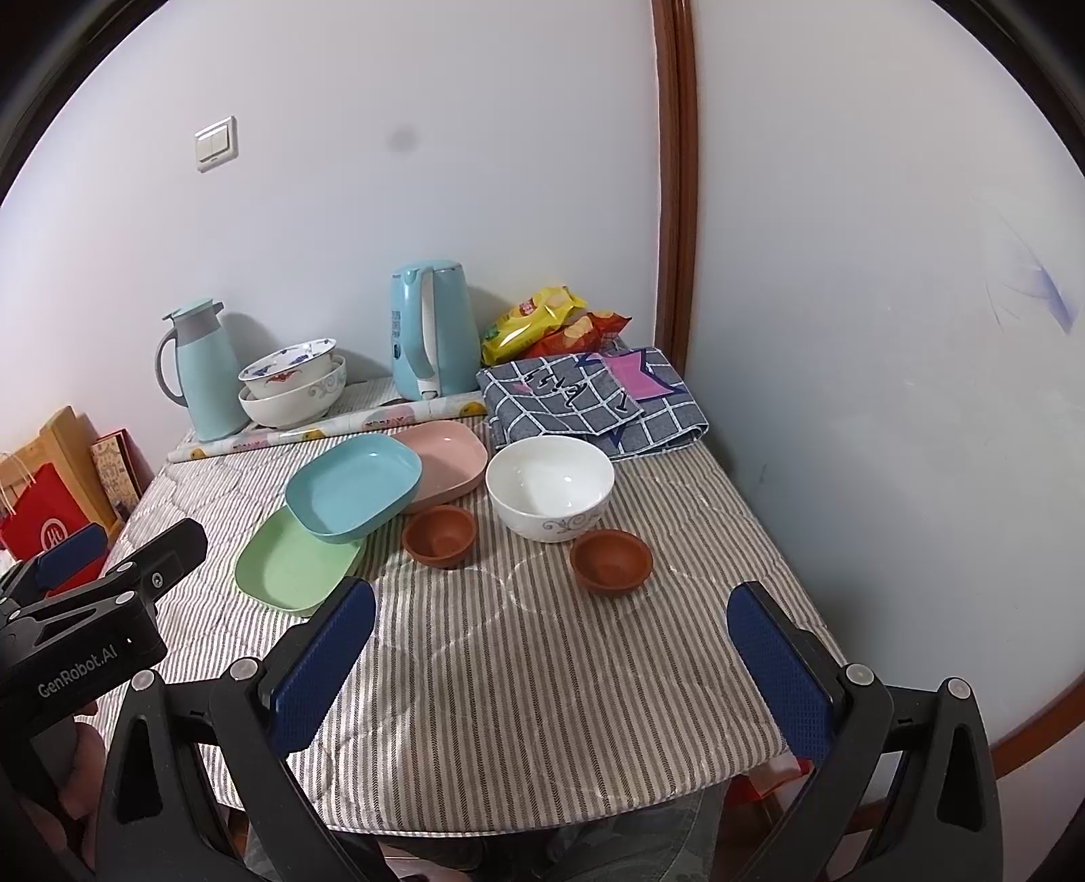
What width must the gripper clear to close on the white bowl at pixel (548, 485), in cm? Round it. 12 cm.
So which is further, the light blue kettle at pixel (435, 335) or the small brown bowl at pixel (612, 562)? The light blue kettle.
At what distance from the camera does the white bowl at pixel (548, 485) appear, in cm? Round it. 44 cm.
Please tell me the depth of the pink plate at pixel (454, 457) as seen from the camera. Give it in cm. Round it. 51 cm.
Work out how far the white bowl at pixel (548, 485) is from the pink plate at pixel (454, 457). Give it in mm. 140 mm.
